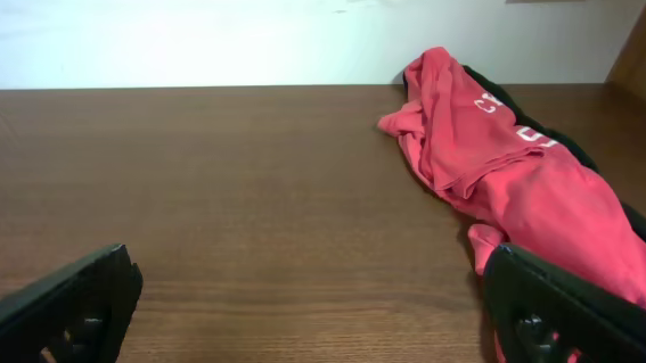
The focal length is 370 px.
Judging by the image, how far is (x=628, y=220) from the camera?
31.7 cm

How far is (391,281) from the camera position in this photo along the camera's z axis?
299mm

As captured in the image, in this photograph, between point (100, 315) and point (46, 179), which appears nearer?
point (100, 315)

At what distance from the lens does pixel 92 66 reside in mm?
561

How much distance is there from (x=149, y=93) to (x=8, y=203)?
268 millimetres

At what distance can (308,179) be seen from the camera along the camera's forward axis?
40.4 centimetres

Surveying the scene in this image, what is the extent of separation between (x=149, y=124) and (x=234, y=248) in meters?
0.269

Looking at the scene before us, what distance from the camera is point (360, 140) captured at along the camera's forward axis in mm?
475

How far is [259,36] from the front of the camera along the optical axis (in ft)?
1.821

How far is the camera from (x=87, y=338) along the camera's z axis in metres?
0.075

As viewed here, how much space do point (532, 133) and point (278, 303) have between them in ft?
1.043

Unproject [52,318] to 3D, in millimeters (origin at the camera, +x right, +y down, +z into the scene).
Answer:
(-45, 23, 60)

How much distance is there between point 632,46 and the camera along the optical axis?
60.7 centimetres

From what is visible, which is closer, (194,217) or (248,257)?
(248,257)

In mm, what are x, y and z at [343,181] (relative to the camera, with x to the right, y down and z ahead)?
(22, 0, 404)

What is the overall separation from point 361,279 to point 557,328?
230 mm

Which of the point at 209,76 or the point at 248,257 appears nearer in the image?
the point at 248,257

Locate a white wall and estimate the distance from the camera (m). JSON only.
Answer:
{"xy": [232, 23], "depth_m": 0.539}
